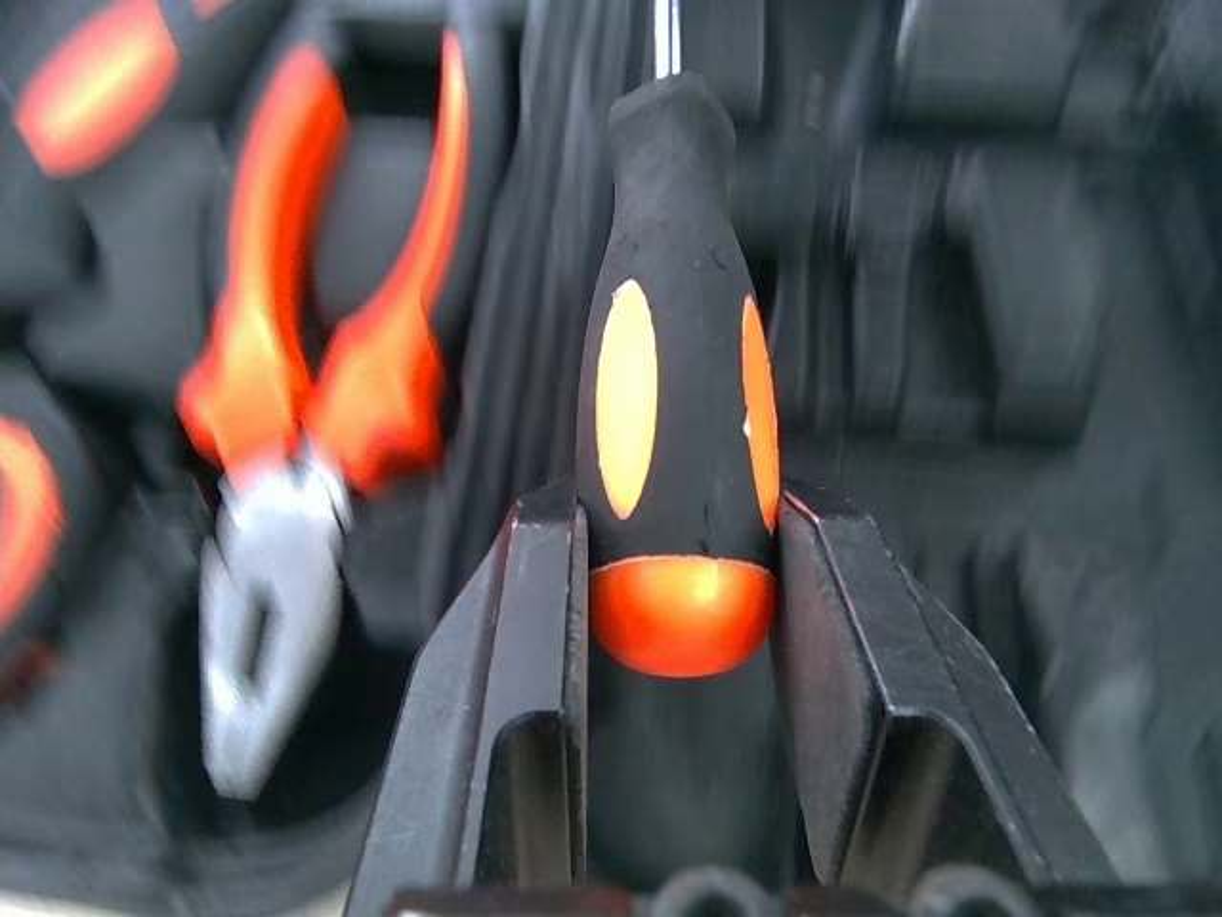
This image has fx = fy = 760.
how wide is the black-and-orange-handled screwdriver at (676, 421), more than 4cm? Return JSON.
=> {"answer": false}
